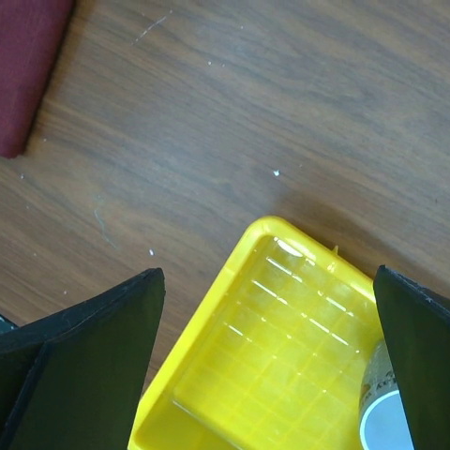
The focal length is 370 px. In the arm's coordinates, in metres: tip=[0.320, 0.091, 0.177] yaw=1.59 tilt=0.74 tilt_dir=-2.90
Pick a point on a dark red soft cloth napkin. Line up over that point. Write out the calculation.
Dark red soft cloth napkin: at (13, 42)
Going straight down, the gripper lands at: (299, 233)
Gap right in the picture ~ -0.246 m
Gap up in the picture ~ 0.147 m
Picture right, in the arm's axes = (cos(yaw), sin(yaw)) = (cos(1.59), sin(1.59)) = (-0.019, 1.000)
Picture up, in the arm's axes = (-sin(yaw), cos(yaw)) = (-1.000, -0.019)
Move = gap right * picture right + gap up * picture up = -0.246 * (-0.019, 1.000) + 0.147 * (-1.000, -0.019) = (-0.142, -0.249) m
Target = tip + move = (0.320, 0.091) + (-0.142, -0.249) = (0.178, -0.158) m
Distance to move = sqrt((-0.142)**2 + (-0.249)**2) = 0.287 m
Already lined up (within 0.02 m)? 0.287 >= 0.02, so no
